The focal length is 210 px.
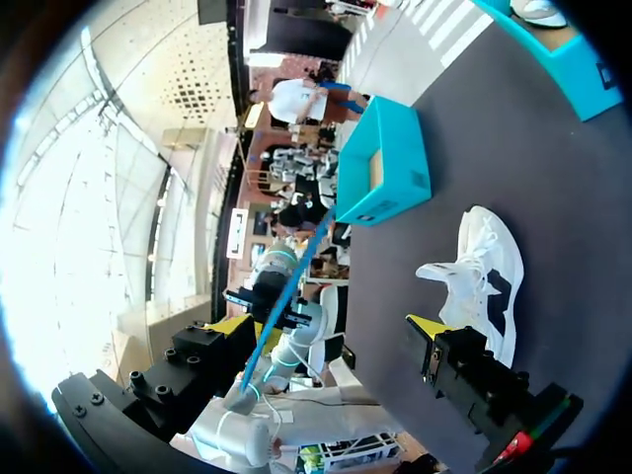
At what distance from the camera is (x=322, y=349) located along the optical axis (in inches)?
64.76

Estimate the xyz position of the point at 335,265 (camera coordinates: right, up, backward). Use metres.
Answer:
(0.079, -0.315, -2.954)

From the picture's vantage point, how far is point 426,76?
1.410 metres

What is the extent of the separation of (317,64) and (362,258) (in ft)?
23.022

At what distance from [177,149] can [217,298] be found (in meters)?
5.214

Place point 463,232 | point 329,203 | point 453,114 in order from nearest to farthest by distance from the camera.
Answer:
point 463,232, point 453,114, point 329,203

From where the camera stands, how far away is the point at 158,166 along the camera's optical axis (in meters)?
4.171

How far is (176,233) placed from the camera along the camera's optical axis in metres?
5.066

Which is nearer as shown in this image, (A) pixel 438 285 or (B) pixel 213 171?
(A) pixel 438 285

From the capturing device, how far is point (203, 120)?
4.950 m

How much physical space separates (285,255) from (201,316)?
745.9cm

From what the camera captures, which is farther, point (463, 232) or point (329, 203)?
point (329, 203)

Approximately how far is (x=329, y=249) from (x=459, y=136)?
2.465 metres

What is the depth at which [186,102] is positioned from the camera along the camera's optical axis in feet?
13.363

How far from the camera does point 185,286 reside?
17.770 feet

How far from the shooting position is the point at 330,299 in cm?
150.4

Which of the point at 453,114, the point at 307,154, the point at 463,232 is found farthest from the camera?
the point at 307,154

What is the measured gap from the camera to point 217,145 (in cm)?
585.0

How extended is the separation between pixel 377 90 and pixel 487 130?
3.096 meters

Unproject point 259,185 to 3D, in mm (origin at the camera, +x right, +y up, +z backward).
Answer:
(-2433, 1999, -6713)

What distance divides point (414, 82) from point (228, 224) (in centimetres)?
671.9

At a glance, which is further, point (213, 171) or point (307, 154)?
point (213, 171)

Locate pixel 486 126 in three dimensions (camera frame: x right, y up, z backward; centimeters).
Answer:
(30.8, 22.8, -27.3)
